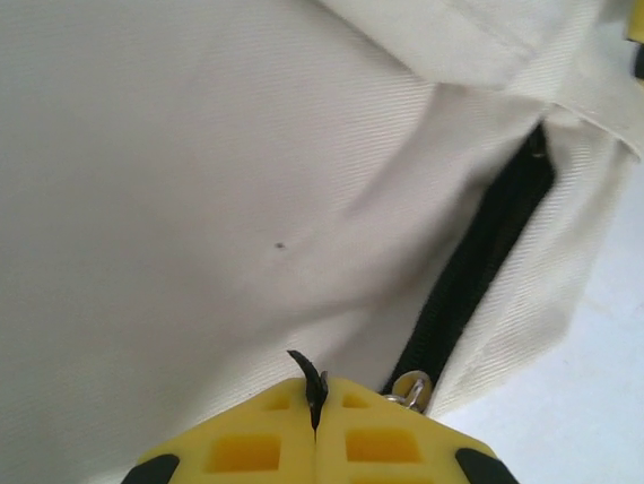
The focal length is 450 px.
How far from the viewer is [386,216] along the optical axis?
133 millimetres

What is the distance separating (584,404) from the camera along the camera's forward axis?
0.175 m

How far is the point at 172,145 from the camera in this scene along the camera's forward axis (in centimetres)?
12.0

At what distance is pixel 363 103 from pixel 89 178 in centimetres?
7.8

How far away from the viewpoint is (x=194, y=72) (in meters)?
0.120

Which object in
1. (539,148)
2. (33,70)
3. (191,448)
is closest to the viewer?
(191,448)

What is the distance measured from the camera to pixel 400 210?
0.133m

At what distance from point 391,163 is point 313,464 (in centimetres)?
9.2

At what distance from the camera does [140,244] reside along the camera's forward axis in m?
0.122

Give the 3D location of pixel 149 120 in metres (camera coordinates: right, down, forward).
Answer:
(-0.046, -0.033, 0.118)

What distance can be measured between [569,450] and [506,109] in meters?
0.135

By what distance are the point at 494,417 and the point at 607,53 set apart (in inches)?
5.17

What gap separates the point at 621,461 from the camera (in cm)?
18.5

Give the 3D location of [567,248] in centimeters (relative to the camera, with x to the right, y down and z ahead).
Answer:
(8.1, 0.2, 14.8)

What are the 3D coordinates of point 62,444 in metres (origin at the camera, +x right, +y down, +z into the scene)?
(-0.073, 0.057, 0.122)

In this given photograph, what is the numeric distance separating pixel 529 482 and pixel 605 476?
3.8 centimetres

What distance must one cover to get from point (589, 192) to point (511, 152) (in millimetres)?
32

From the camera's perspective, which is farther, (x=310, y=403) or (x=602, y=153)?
(x=602, y=153)

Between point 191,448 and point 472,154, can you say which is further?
point 472,154

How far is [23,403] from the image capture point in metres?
0.118

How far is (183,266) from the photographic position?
126 millimetres

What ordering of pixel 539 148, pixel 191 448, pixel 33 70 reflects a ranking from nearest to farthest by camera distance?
1. pixel 191 448
2. pixel 33 70
3. pixel 539 148

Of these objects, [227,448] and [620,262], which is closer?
[227,448]
